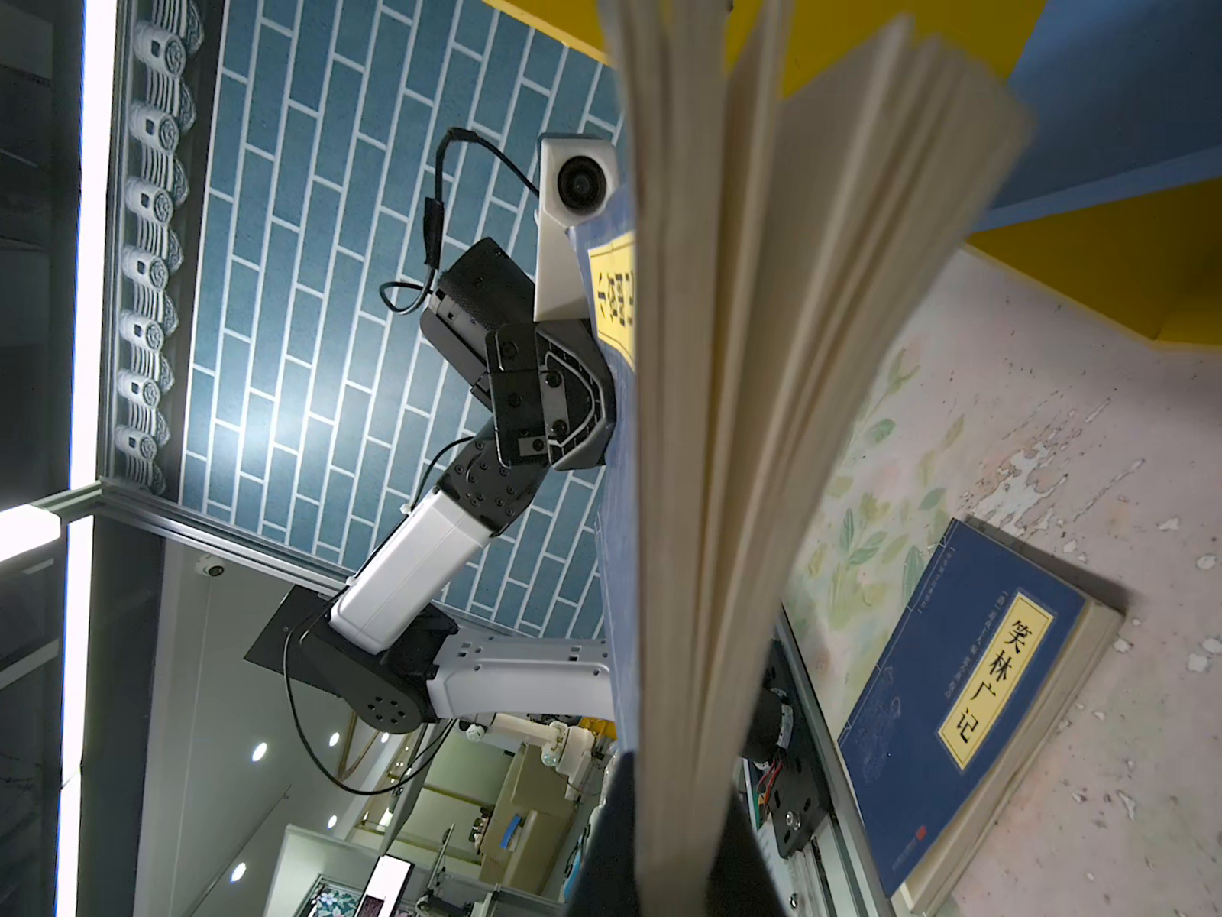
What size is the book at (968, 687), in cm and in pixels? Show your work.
True size: about 18.7 cm
Edges: (872, 850), (1040, 567)
Size in the image = sqrt((1040 - 872)^2 + (850 - 567)^2) = 329 px
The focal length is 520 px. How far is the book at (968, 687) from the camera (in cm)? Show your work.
Distance = focal length * true size / size in the image = 520 * 18.7 / 329 = 29.6 cm
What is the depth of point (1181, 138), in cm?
13.4
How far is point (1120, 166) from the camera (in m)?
0.149
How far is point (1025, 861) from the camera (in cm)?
24.7
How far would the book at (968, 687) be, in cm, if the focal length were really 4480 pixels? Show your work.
Distance = focal length * true size / size in the image = 4480 * 18.7 / 329 = 254.6 cm
